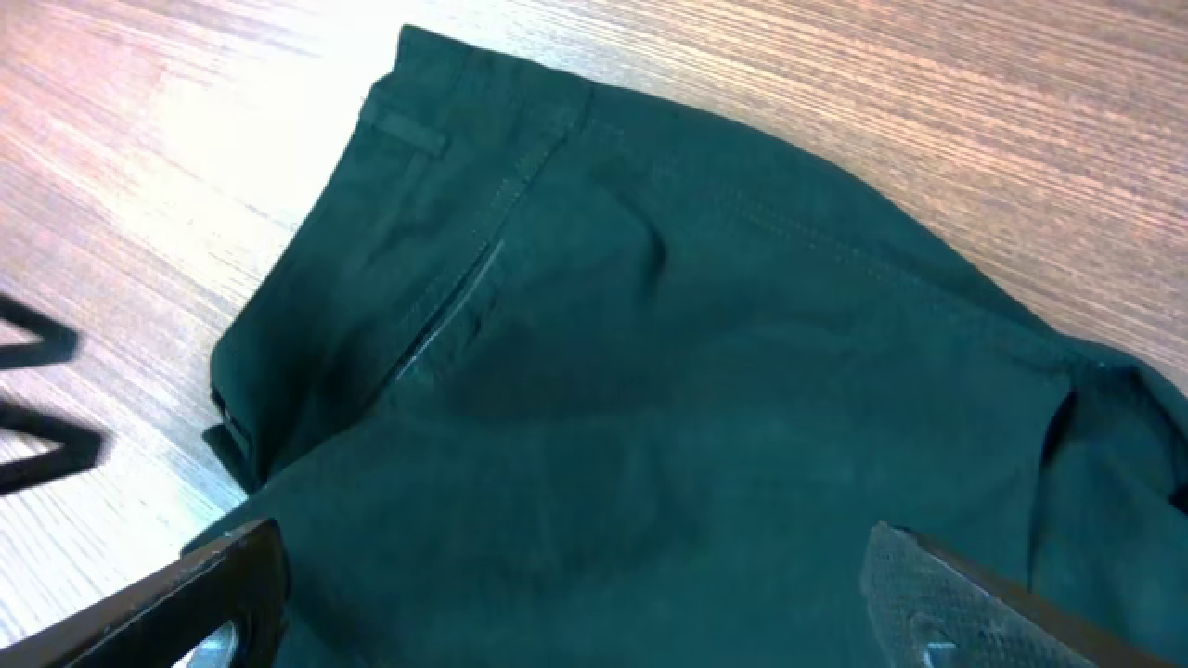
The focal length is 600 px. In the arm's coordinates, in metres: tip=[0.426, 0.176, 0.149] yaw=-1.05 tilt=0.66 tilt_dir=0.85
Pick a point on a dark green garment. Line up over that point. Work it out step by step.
Dark green garment: at (613, 359)
Going straight down, the gripper lands at: (682, 489)
Gap right in the image ≈ -0.028 m
Gap up in the image ≈ 0.054 m
Image right, in the arm's axes = (cos(yaw), sin(yaw)) = (cos(-1.05), sin(-1.05)) = (0.498, -0.867)
Image up, in the arm's axes = (-sin(yaw), cos(yaw)) = (0.867, 0.498)
Move = gap right × image right + gap up × image up = -0.028 × (0.498, -0.867) + 0.054 × (0.867, 0.498) = (0.033, 0.051) m
Goal = tip + move = (0.426, 0.176) + (0.033, 0.051) = (0.459, 0.227) m
Length of the move = √(0.033² + 0.051²) = 0.061 m
Lined up before the move (within 0.02 m)? 0.061 ≥ 0.02, so no
